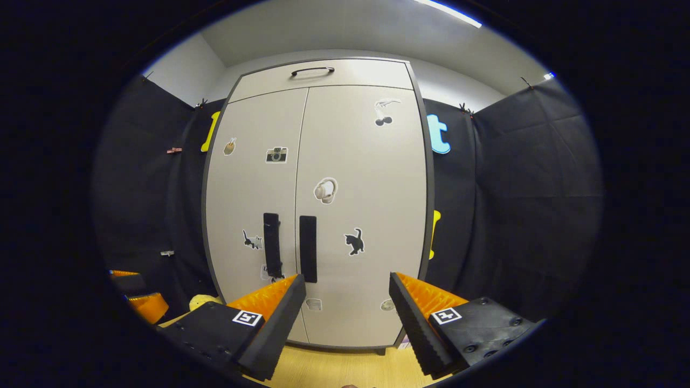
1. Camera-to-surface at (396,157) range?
30.2 cm
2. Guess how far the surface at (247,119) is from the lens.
33.0 cm
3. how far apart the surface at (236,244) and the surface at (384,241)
33.0 cm
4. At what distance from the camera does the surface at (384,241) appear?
30.2 cm
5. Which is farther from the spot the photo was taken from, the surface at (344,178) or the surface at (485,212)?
the surface at (485,212)
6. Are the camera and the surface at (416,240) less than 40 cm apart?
yes
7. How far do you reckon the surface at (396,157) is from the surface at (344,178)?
10.7 cm
